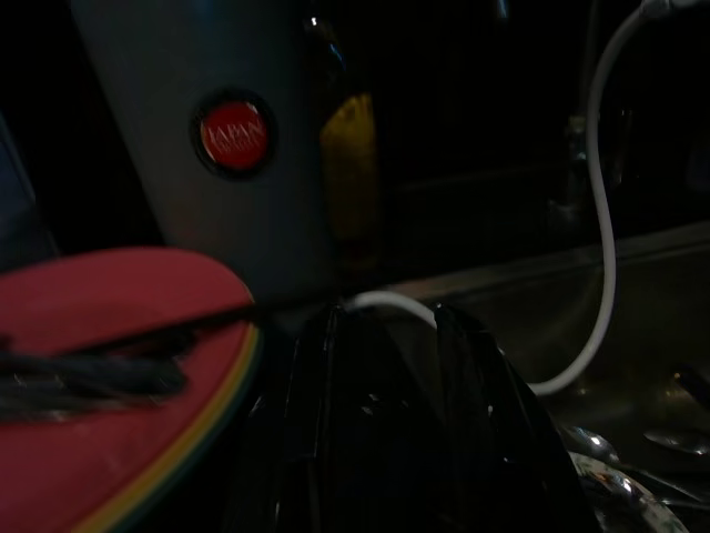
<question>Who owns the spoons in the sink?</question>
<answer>The photo can't show who owns the spoons, so I can't tell.</answer>
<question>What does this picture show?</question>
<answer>A dim, blurry view of a sink area with a stack of red, yellow and green-edged plates, a grey object with a round red badge, a curved white hose, some spoons, and black gripper jaws at the bottom.</answer>
<question>Say which is more distant from the camera: the spot at pixel x=52, y=445 or the point at x=212, y=146. Reply in plain English.</question>
<answer>The farther one is the point at x=212, y=146.</answer>
<question>Which is further into the scene, the spot at pixel x=139, y=93 or the spot at pixel x=23, y=516? Reply in plain English.</question>
<answer>The spot at pixel x=139, y=93 is farther.</answer>
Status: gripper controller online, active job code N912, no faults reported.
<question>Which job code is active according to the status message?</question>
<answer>The active job code is N912.</answer>
